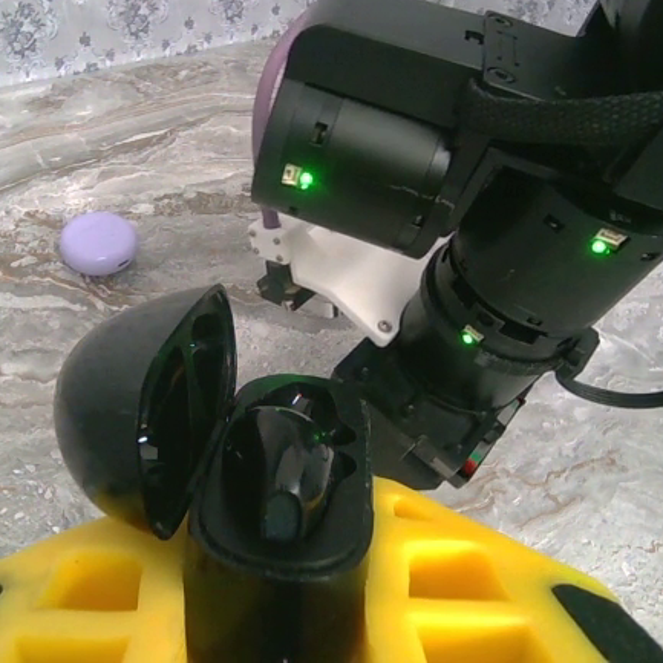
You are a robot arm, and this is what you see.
Q1. How far is the lilac puck at pixel (98, 245) from where the picture was taken? Use cm.
A1. 38.1

Q2. Grasp planning: width of the lilac puck at pixel (98, 245)? Use cm.
A2. 4.9

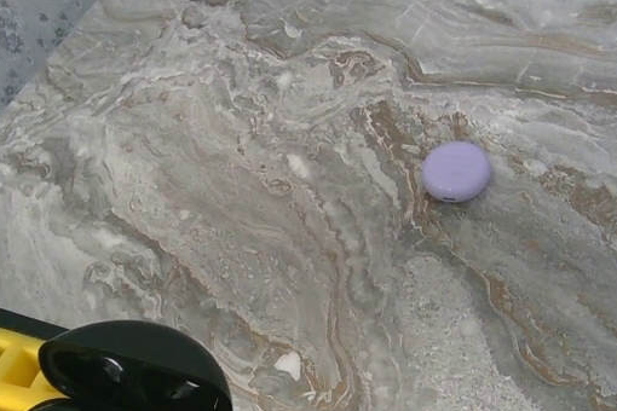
Q3. How far is the lavender disc at pixel (457, 172) from where the picture was taken? Use cm.
A3. 34.9

Q4. Grasp planning: width of the lavender disc at pixel (457, 172)? Use cm.
A4. 4.9

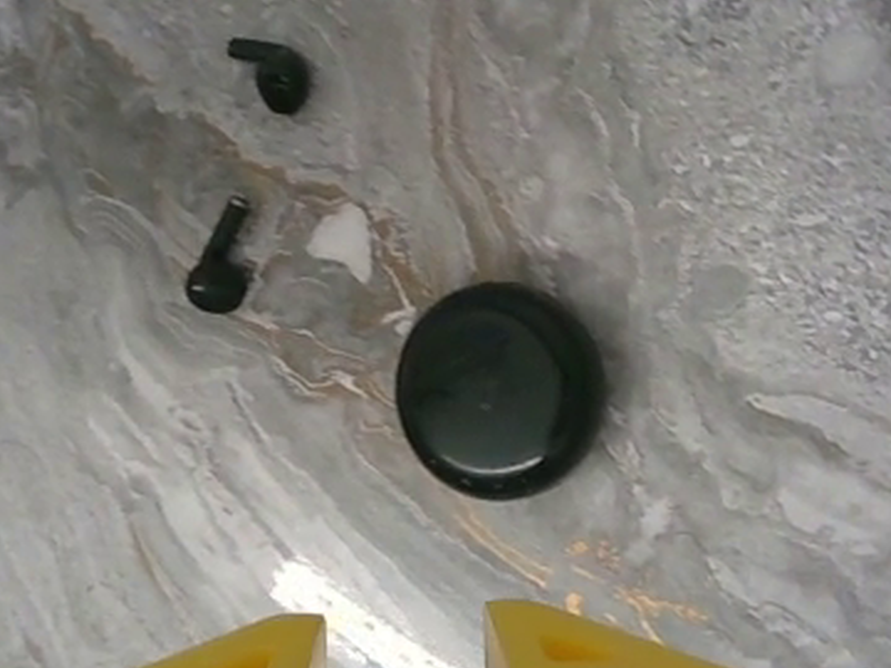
Q5. How far is the black disc at pixel (501, 387) from where the picture was taken? Use cm.
A5. 21.2

Q6. Grasp planning: width of the black disc at pixel (501, 387)? Use cm.
A6. 4.8

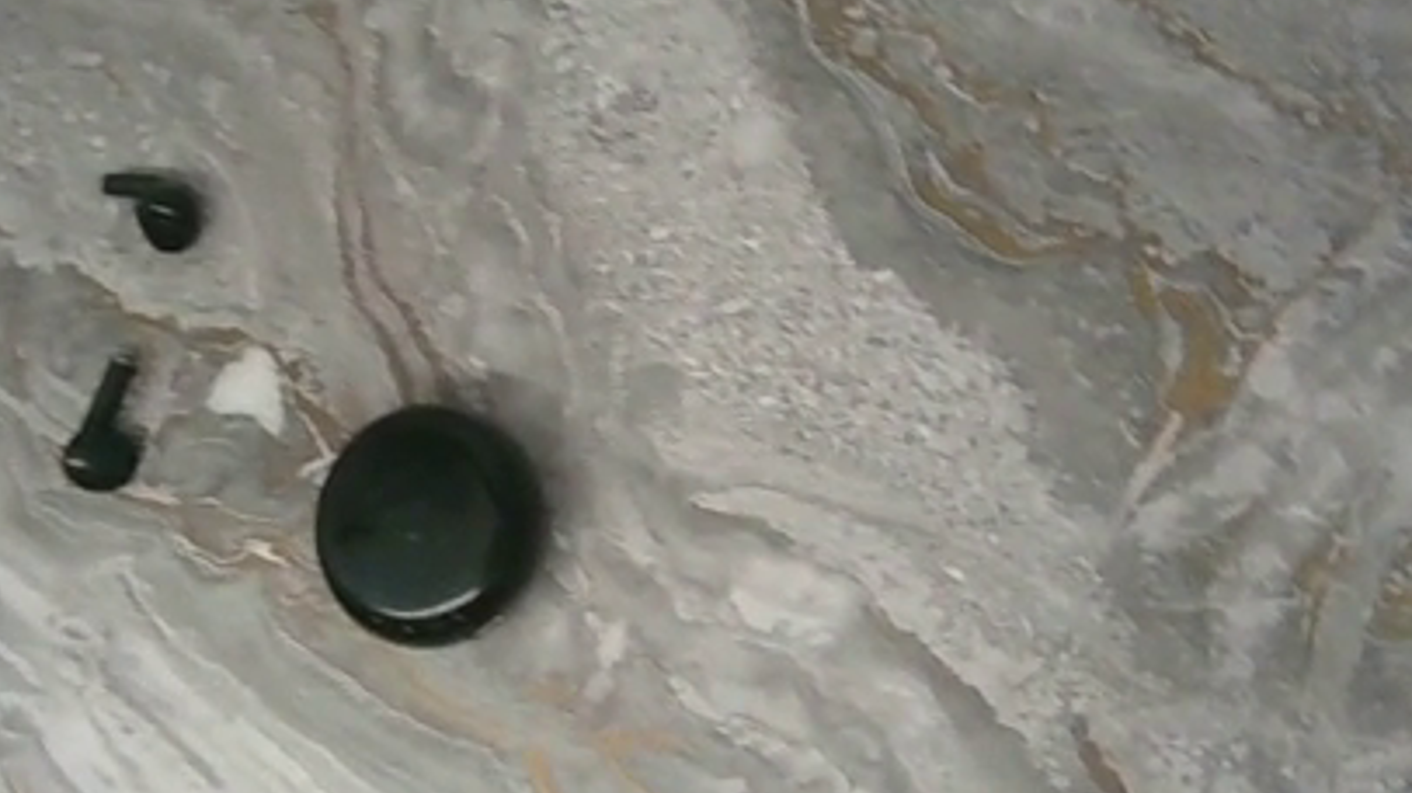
Q7. How far is the disc at pixel (432, 523) from where the picture was taken? Use cm.
A7. 26.8

Q8. Grasp planning: width of the disc at pixel (432, 523)? Use cm.
A8. 4.8

